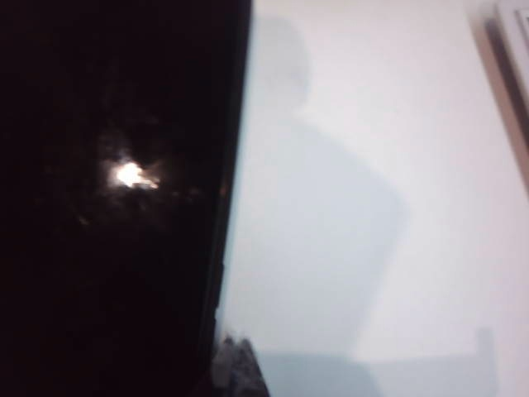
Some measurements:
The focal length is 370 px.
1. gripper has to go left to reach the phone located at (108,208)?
yep
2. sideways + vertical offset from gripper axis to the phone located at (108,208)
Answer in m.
You'd move 0.036 m to the left and 0.025 m up.
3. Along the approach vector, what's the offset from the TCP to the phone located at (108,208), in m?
It's 0.024 m.
